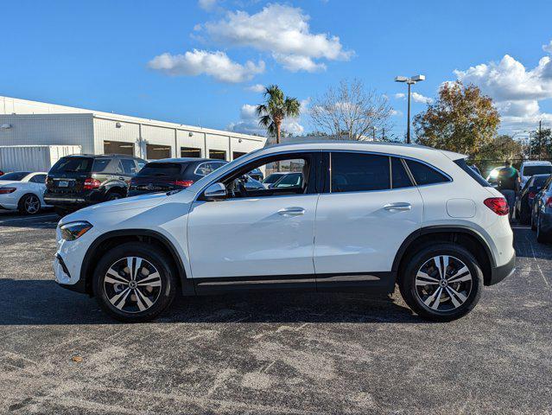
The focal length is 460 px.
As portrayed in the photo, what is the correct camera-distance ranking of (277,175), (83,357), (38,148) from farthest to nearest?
(38,148), (277,175), (83,357)

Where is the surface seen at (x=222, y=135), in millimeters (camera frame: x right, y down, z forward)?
(-4673, -6293, 40469)

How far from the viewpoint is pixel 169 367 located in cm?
362

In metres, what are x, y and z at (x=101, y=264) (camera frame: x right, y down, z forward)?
(-1.68, 0.54, 4.46)

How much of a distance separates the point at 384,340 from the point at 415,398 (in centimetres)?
101

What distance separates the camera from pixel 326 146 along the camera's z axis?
15.3ft

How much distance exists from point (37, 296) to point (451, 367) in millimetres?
4638

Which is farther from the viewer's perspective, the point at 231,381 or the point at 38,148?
the point at 38,148

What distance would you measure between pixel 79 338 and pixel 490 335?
3754mm

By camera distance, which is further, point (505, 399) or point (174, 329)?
point (174, 329)

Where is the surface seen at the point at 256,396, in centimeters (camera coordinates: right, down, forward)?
(-13, 128, 315)

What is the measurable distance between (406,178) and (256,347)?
213cm

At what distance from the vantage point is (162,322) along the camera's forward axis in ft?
15.2

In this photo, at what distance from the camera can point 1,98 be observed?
37875mm

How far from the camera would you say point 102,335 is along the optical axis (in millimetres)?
4293

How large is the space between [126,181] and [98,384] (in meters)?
9.98

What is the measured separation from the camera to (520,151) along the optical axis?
6438 centimetres

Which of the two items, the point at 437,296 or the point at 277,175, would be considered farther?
the point at 277,175

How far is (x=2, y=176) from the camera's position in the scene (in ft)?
51.2

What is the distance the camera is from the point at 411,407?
9.87 ft

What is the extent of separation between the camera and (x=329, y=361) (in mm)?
3684

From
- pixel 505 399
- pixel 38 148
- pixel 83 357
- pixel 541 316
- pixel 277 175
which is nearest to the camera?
pixel 505 399

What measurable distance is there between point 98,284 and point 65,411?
63.9 inches
